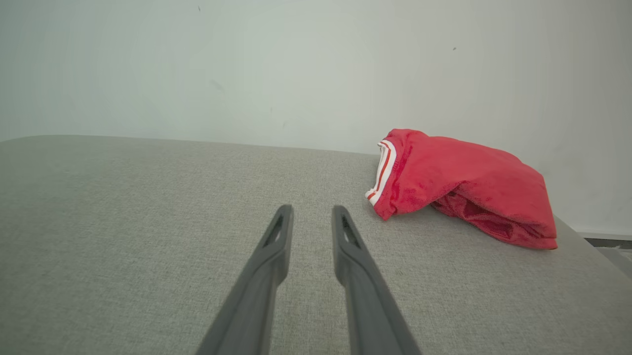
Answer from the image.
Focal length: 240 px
(1) Need depth of the garment at [468, 187] from the camera. Reply in plain English.
Solution: The garment at [468, 187] sits about 24.3 cm away.
(2) Which is farther away in this picture, the spot at pixel [472, 214] or the spot at pixel [123, 65]? Reply in plain English.
Solution: I think the spot at pixel [123, 65].
(3) Please give distance of the spot at pixel [472, 214] from the garment at [468, 187]. Reply in plain English.
Solution: 4.3 cm or so.
(4) depth from camera for the spot at pixel [352, 179]
Reply in plain English.
Solution: Around 34.9 cm.
(5) Quick check: how far is the spot at pixel [480, 23] from the spot at pixel [300, 17]? Reply in plain English.
Solution: The distance is about 38.5 cm.
